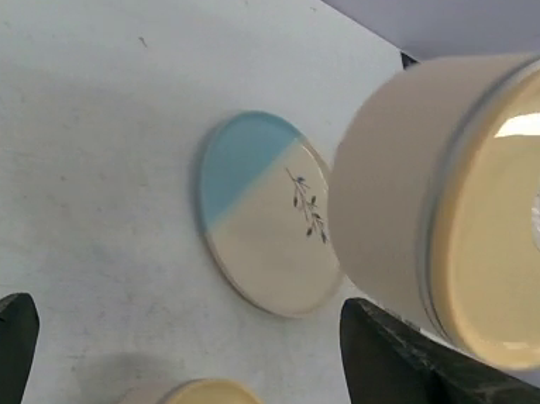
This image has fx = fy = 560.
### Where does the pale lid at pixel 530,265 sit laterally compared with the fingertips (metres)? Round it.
Looks like 0.12 metres to the right.

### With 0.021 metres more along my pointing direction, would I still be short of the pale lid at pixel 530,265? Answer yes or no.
Yes.

